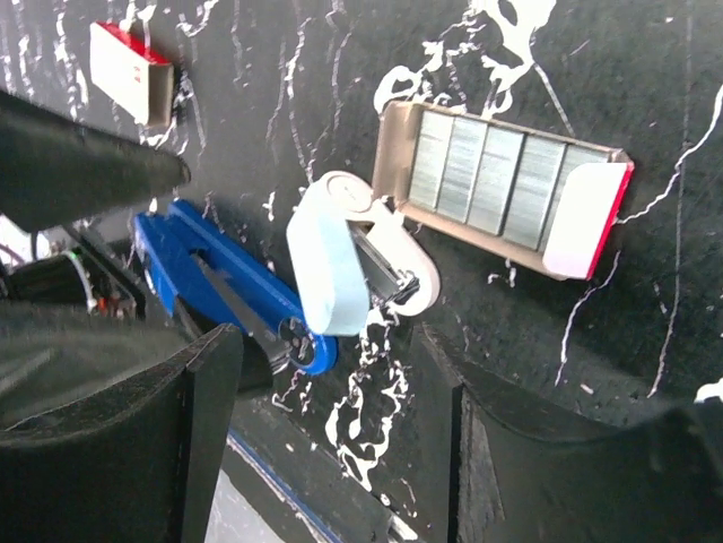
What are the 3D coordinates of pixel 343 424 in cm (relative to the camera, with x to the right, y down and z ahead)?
(-1.0, 8.4, 26.9)

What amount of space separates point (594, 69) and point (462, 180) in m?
0.051

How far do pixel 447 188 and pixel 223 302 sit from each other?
136mm

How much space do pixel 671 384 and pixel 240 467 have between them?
317 mm

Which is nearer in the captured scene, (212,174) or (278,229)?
(278,229)

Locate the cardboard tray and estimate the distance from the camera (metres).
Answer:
(592, 209), 0.136 metres

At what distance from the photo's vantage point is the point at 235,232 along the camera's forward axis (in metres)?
0.285

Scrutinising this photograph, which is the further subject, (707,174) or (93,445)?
(707,174)

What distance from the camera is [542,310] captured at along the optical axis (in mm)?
172

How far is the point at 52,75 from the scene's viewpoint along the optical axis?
40.0 centimetres

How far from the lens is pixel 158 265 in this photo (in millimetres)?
268

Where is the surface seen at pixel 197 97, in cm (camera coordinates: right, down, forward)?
(-9.2, -9.7, 27.2)

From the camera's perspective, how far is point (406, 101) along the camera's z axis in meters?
0.184

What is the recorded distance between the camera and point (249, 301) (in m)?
0.277

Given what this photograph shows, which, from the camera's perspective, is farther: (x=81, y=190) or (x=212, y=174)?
(x=212, y=174)

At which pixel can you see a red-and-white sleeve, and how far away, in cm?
[129, 74], 28.1 cm

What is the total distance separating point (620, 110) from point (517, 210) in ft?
0.132

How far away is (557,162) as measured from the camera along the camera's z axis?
14.8 centimetres

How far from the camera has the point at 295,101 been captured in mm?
222
